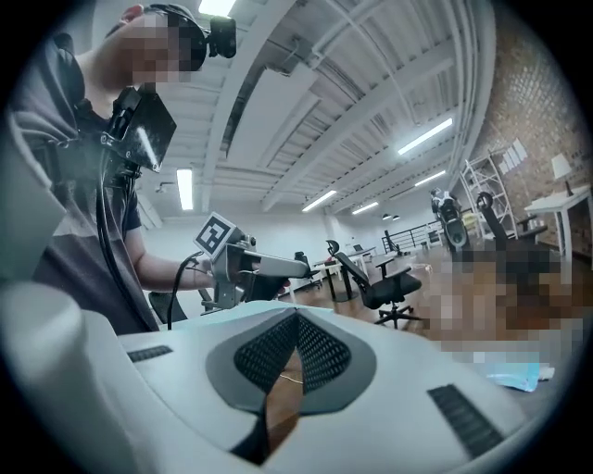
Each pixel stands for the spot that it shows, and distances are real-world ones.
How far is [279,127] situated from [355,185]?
3832 millimetres

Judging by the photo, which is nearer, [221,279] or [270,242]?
[221,279]

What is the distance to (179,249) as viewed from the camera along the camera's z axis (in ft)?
8.64

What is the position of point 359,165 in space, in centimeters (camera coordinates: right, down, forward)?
(171.1, -184.0, 329.0)

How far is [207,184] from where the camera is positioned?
215.9cm

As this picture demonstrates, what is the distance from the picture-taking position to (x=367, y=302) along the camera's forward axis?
1201 millimetres

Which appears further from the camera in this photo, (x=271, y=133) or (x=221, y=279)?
(x=271, y=133)

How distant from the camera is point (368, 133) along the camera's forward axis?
2212 millimetres

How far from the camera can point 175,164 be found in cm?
178.2

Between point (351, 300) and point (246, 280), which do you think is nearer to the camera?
point (246, 280)

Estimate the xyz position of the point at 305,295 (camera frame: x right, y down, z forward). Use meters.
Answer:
(0.266, 1.656, 3.575)

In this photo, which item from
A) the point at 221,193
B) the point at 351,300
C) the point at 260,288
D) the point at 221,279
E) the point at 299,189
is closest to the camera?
the point at 221,279

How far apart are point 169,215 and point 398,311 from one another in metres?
4.60

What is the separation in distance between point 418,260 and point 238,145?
5100 mm

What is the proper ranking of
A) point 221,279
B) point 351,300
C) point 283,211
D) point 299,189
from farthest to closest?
point 283,211 > point 299,189 > point 351,300 > point 221,279

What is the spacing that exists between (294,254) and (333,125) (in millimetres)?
3600

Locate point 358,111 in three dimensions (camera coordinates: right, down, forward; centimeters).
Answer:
(90.9, -178.7, 153.2)

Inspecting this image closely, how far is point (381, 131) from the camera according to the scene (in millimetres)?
2168

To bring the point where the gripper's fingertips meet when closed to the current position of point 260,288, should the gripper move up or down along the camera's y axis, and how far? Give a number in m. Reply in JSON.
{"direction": "down", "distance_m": 0.040}

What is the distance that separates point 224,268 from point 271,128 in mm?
1894

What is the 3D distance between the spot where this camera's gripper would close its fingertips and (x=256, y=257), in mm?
114

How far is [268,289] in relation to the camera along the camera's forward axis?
9.07 inches

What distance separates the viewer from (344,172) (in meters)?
3.55

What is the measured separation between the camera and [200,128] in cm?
140.2

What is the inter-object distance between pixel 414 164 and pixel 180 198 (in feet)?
19.85

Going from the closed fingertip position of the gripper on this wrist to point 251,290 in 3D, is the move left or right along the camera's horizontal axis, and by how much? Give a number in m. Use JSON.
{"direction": "left", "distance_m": 0.067}

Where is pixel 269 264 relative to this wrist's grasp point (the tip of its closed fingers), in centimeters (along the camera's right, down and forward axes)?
(-3.2, -0.9, 9.5)
